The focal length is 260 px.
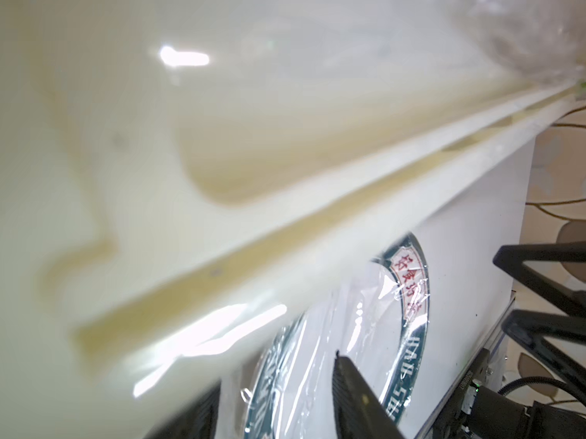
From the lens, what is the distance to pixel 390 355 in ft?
0.739

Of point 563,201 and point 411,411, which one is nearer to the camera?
point 411,411

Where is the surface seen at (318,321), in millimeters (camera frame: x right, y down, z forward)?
(15, 58, 158)

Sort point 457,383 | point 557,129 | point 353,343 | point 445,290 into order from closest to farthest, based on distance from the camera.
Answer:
point 353,343 → point 445,290 → point 457,383 → point 557,129

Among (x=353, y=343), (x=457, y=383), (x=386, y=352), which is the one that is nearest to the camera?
(x=353, y=343)

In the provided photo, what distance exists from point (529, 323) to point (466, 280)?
190 millimetres

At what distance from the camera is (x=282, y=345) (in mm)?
140

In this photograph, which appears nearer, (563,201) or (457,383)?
(457,383)

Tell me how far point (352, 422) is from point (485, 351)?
0.511 m

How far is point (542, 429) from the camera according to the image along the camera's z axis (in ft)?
1.103

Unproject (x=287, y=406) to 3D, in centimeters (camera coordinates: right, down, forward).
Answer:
(-0.3, 10.2, 15.0)

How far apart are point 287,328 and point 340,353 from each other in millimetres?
59

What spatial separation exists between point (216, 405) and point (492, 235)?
44.0 cm

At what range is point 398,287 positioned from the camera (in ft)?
0.708

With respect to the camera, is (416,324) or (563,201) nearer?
(416,324)

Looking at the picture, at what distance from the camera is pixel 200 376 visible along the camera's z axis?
4.36 inches

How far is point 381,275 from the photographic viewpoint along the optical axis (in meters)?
0.196

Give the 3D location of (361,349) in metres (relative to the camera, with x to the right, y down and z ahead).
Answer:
(0.050, 0.090, 0.194)

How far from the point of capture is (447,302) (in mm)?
307

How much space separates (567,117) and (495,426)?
50.1 centimetres

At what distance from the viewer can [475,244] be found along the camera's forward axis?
0.346 m

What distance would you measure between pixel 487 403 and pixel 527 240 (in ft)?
1.140

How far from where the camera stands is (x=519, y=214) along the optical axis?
497 mm
